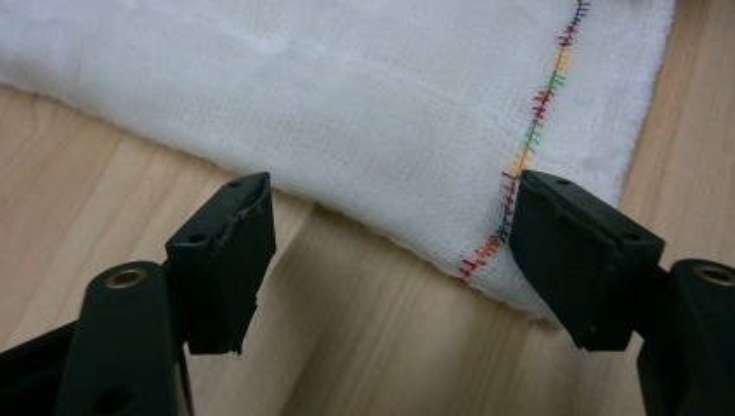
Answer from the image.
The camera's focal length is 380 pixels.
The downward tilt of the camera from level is 68 degrees.
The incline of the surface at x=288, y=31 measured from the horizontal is 6 degrees.
